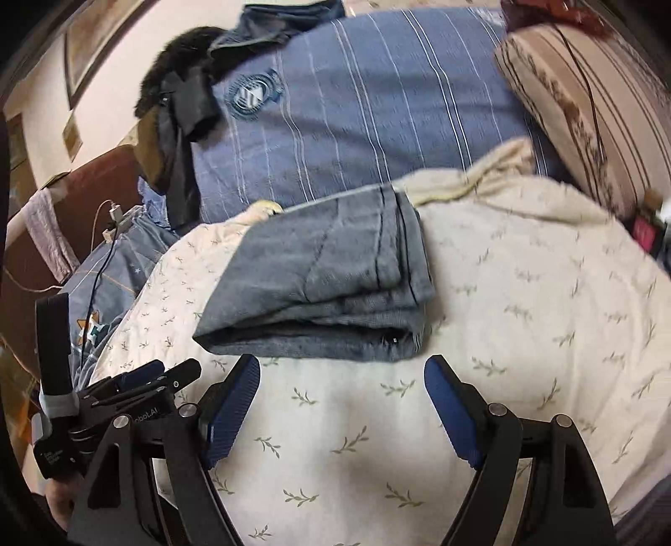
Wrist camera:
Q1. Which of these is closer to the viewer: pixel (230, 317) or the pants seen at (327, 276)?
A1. The pants seen at (327, 276).

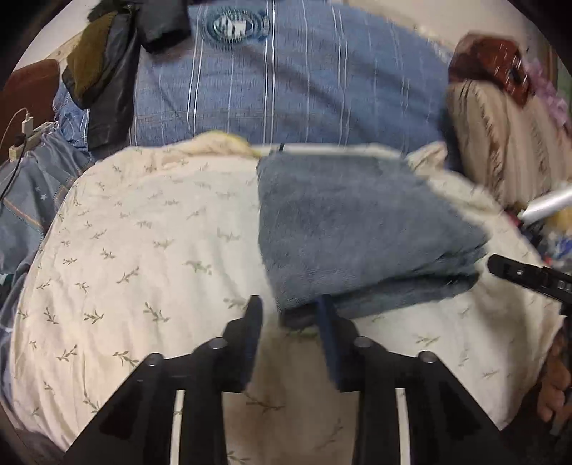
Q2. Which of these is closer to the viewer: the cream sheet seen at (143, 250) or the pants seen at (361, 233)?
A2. The pants.

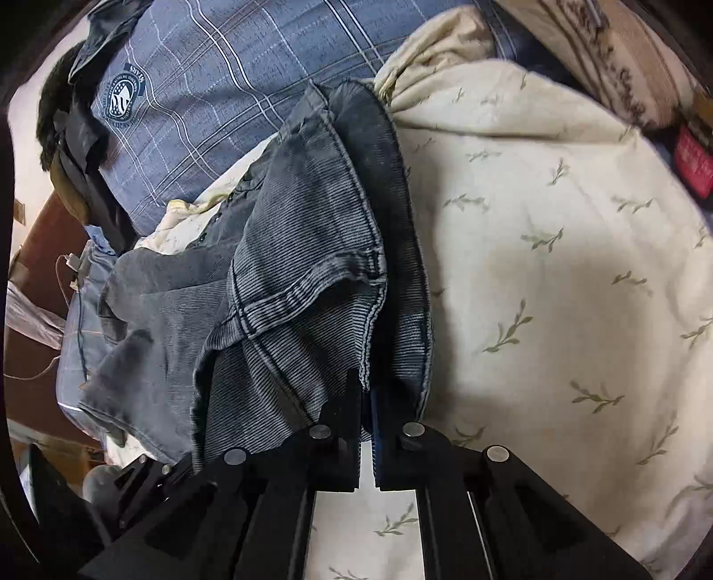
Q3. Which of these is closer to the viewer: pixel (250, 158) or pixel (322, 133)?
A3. Pixel (322, 133).

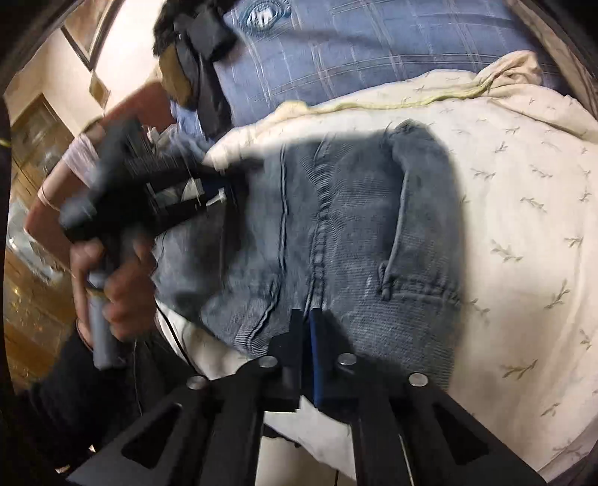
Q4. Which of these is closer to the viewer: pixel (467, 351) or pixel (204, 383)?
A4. Pixel (204, 383).

